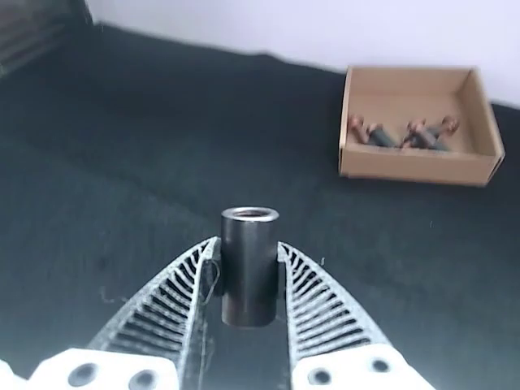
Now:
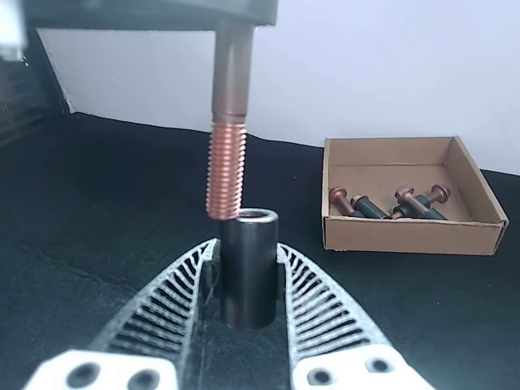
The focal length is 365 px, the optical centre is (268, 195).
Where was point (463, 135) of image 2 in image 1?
[483, 64]
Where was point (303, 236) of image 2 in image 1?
[321, 162]
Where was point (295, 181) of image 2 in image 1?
[316, 107]
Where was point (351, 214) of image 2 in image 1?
[366, 142]
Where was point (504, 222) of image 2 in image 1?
[500, 155]
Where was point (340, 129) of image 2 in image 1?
[363, 54]
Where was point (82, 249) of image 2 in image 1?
[128, 165]
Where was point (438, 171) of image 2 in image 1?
[452, 102]
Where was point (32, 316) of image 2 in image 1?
[97, 221]
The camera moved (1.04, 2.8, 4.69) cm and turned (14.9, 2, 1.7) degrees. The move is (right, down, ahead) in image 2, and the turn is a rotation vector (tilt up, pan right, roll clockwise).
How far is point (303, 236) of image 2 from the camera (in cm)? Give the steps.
Match in image 1: (321, 162)
Lens distortion: small
Without the rotation = (321, 162) rotated by (-14.9, -2, -1.7) degrees = (309, 256)
Disparity in y = 256 - 236 = 20 px
Pixels from centre = 256 - 195 = 61 px
Depth = (focal length · move down - pixels from centre · move ahead) / disparity = (365 · 2.8 - 61 · 4.69) / 20 = (1022 - 286.09) / 20 = 735.91 / 20 = 36.8 cm
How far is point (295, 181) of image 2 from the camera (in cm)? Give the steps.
Match in image 1: (316, 107)
Lens distortion: small
Without the rotation = (316, 107) rotated by (-14.9, -2, -1.7) degrees = (301, 203)
Disparity in y = 203 - 181 = 22 px
Pixels from centre = 203 - 195 = 8 px
Depth = (focal length · move down - pixels from centre · move ahead) / disparity = (365 · 2.8 - 8 · 4.69) / 22 = (1022 - 37.52) / 22 = 984.48 / 22 = 44.7 cm
